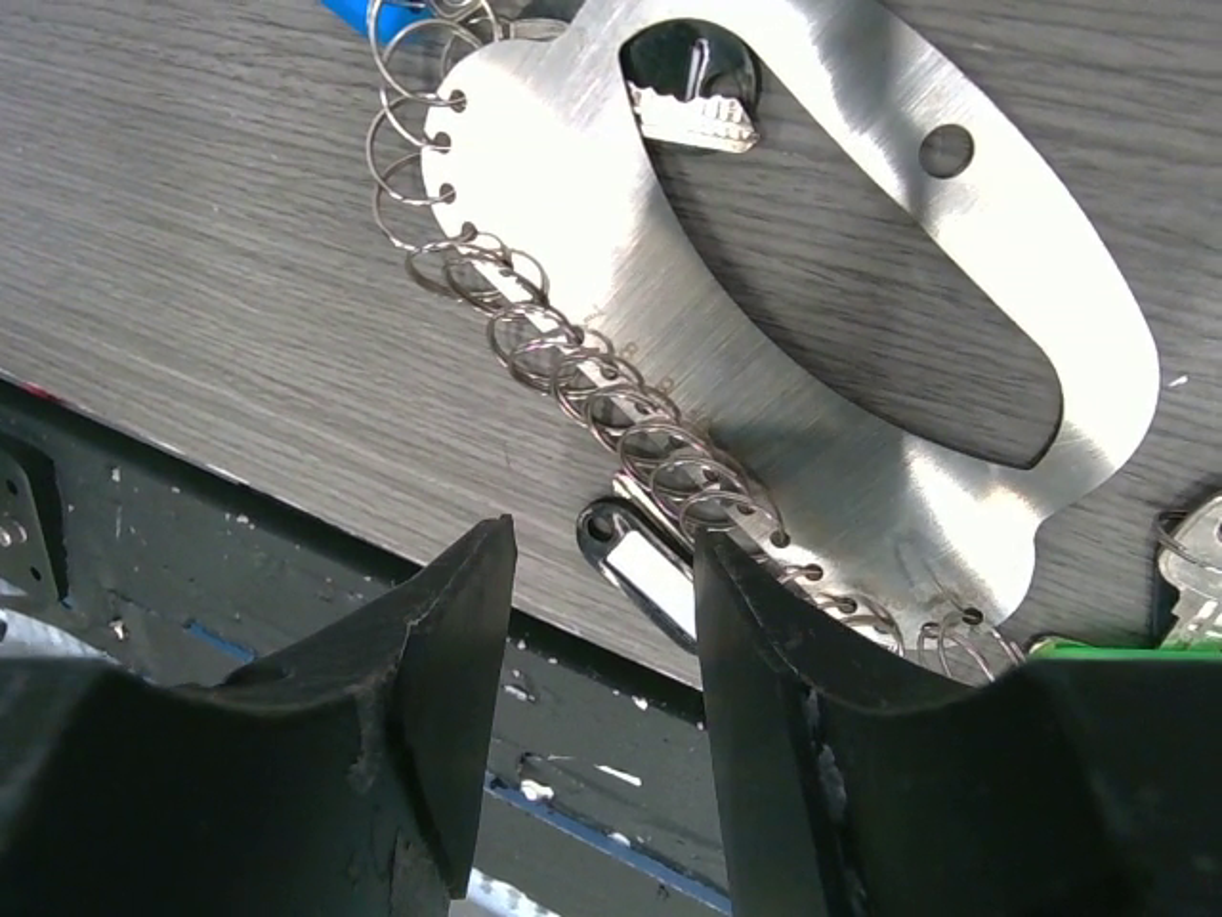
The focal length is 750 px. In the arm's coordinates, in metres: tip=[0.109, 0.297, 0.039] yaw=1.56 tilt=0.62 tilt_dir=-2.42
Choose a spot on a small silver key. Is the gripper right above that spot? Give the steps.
Small silver key: pixel (1190, 554)
Where the gripper would land: (647, 498)
Gap right in the picture: about 0.101 m
Gap up in the picture: about 0.012 m (measured in the arm's xy plane; from this camera angle, the point appears below the landing spot)
Picture right, in the arm's axes = (cos(yaw), sin(yaw)) = (cos(1.56), sin(1.56)) = (0.011, 1.000)
Picture up, in the arm's axes = (-sin(yaw), cos(yaw)) = (-1.000, 0.011)
Move = gap right * picture right + gap up * picture up = 0.101 * (0.011, 1.000) + 0.012 * (-1.000, 0.011) = (-0.011, 0.101) m
Target = tip + move = (0.109, 0.297) + (-0.011, 0.101) = (0.098, 0.398) m
Distance to move = sqrt((-0.011)^2 + 0.101^2) = 0.102 m
Lined up (within 0.02 m)? 0.102 >= 0.02, so no
